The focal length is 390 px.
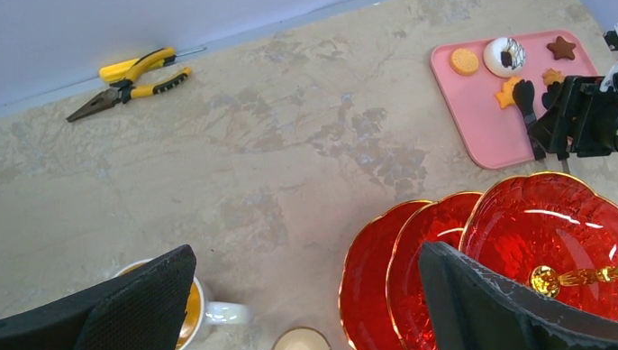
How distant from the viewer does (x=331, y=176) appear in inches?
20.65

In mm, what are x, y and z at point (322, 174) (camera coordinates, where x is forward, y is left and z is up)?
(524, -19, 0)

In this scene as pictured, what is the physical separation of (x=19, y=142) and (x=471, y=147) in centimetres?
60.0

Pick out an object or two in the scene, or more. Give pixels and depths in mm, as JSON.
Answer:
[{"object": "stand", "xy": [558, 236], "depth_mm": 281}]

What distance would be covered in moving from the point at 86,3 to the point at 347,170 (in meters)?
0.367

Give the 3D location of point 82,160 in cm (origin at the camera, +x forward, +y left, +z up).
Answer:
(49.1, 27.7, 1.8)

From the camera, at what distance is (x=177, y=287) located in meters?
0.130

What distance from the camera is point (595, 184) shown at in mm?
576

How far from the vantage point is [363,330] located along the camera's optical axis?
435mm

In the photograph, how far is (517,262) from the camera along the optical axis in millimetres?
273

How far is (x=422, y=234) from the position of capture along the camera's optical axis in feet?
1.177

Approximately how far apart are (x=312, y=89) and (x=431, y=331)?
37.1cm

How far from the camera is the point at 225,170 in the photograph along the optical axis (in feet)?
1.671

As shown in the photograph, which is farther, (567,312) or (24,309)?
(24,309)

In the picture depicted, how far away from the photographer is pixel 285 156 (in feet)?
1.727

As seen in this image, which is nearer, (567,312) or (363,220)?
(567,312)

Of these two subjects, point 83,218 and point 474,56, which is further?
point 474,56

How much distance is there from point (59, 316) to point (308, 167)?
44.9 centimetres
